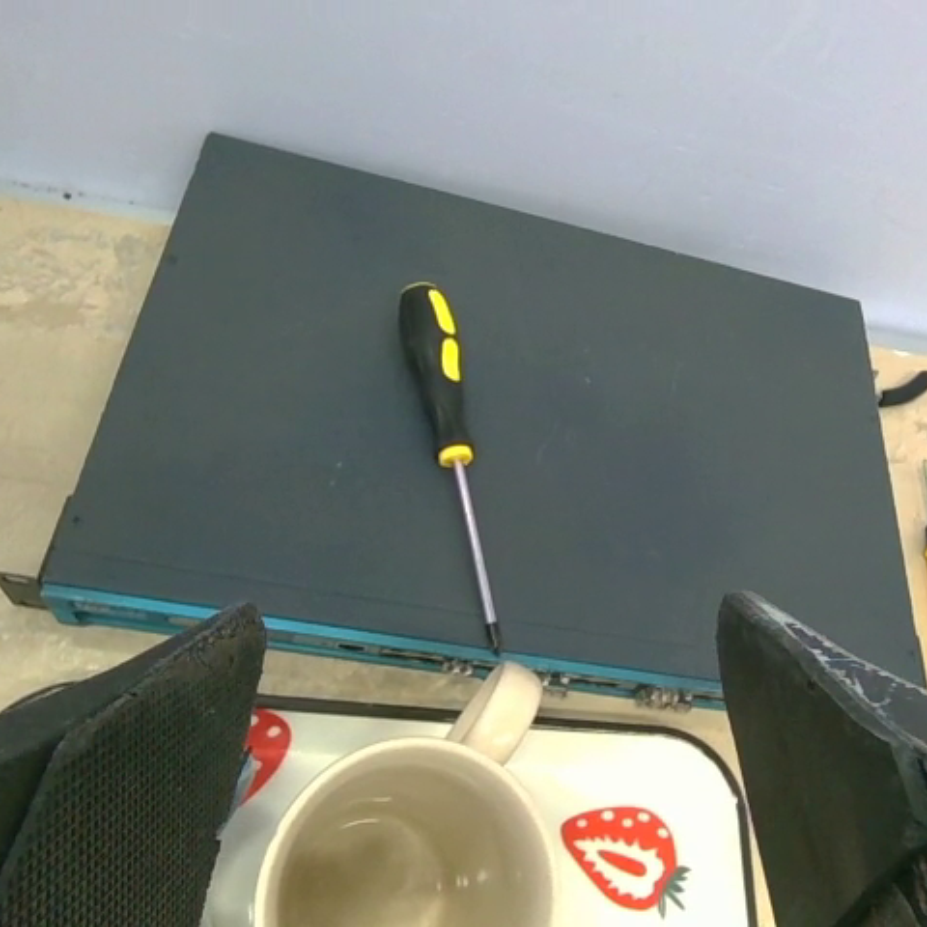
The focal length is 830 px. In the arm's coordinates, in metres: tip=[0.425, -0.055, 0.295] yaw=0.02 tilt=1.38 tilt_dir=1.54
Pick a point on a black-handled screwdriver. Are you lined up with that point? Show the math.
Black-handled screwdriver: pixel (427, 323)
Spot straight below the gripper: (379, 780)
Error right in the picture ≈ 0.006 m
Error up in the picture ≈ 0.235 m
Picture right, in the arm's axes = (cos(yaw), sin(yaw)) = (cos(0.02), sin(0.02)) = (1.000, 0.020)
Picture up, in the arm's axes = (-sin(yaw), cos(yaw)) = (-0.020, 1.000)
Move = error right * picture right + error up * picture up = 0.006 * (1.000, 0.020) + 0.235 * (-0.020, 1.000) = (0.001, 0.235) m
New position = tip + move = (0.425, -0.055) + (0.001, 0.235) = (0.426, 0.180) m
Distance to move = sqrt(0.001^2 + 0.235^2) = 0.235 m
Lined up (within 0.02 m)? 0.235 >= 0.02, so no
